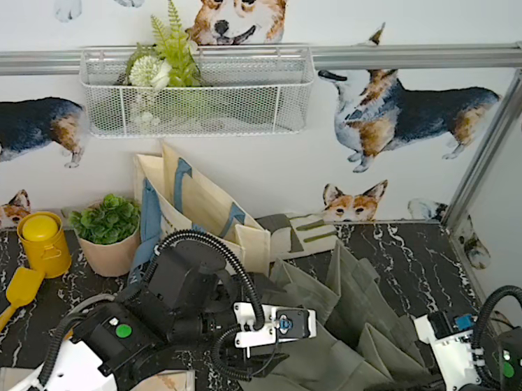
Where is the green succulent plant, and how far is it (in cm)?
(114, 219), 105.0 cm
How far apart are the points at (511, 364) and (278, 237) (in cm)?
72.3
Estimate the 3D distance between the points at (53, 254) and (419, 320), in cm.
73.2
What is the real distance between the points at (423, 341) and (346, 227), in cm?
66.7
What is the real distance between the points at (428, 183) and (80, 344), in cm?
100.3
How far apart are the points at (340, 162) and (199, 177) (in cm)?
34.5
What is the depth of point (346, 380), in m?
0.695
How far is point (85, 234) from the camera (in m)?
1.052
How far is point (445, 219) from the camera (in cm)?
127.3
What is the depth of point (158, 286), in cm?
53.2
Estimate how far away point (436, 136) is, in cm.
110.5
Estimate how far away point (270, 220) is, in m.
1.242
